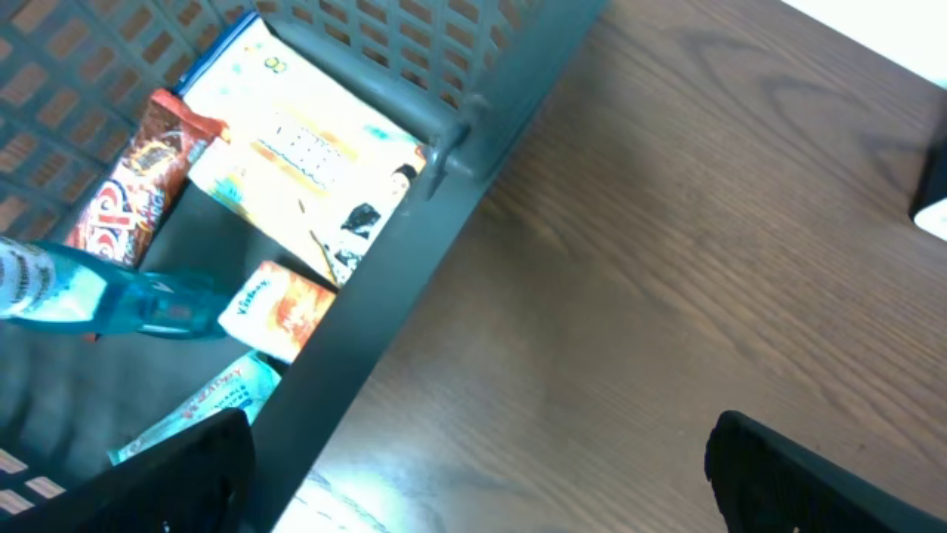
Q1. Which horizontal direction must the flat yellow-and-white carton @ 296,148 itself travel to be centred in the picture?
A1. Right

Q2. What horizontal direction, left or right, takes the red foil wrapper to the flat yellow-and-white carton @ 296,148 in this picture?
A2. Right

